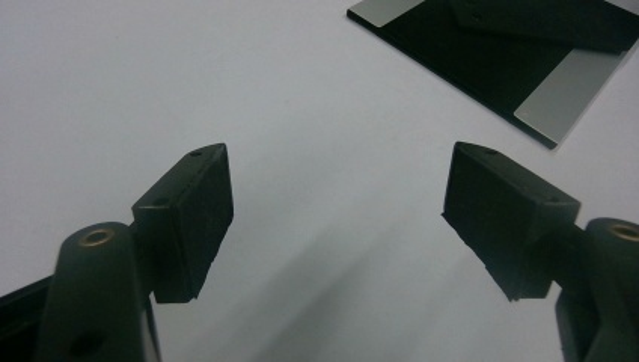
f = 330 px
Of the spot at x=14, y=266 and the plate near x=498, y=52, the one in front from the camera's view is the spot at x=14, y=266.
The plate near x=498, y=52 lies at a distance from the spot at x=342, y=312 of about 8.4 inches.
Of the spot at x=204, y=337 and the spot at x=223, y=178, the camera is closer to the spot at x=223, y=178.
